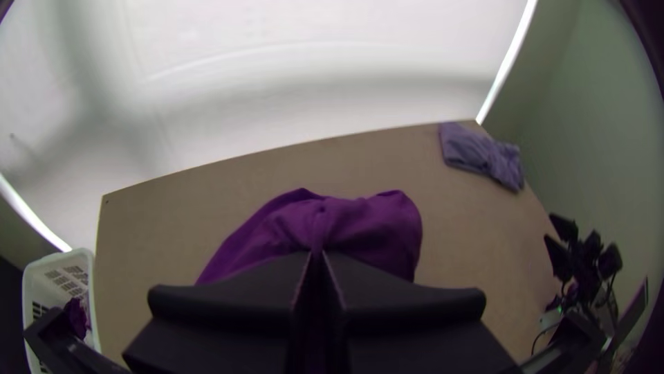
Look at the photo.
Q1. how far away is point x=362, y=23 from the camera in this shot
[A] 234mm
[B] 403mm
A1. B

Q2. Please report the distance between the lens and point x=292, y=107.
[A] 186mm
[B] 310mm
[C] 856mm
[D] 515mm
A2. D

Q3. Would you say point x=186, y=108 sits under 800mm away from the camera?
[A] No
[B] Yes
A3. B

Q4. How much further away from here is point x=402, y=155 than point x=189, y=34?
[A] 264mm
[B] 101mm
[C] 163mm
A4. A

